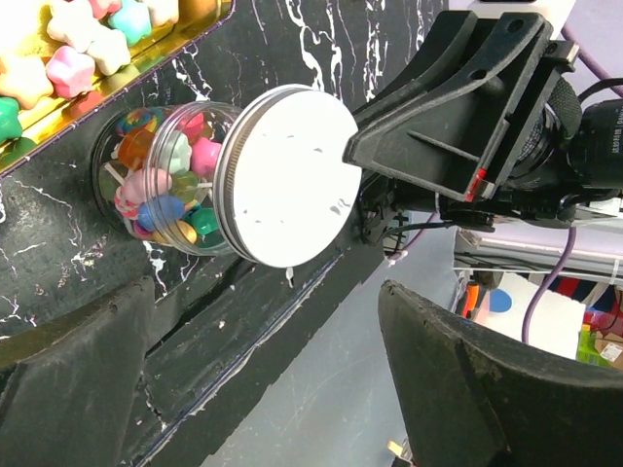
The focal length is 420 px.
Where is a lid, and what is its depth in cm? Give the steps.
Location: (285, 184)
Edge pixels: (259, 261), (316, 91)
Apparent size = sqrt((316 - 259)^2 + (261 - 91)^2) = 179 px
True size ≈ 7.7 cm
Distance from the camera = focal length * true size / apparent size = 420 * 7.7 / 179 = 18.1 cm
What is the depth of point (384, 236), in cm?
52.7
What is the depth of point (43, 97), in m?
0.19
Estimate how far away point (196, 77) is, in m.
0.28
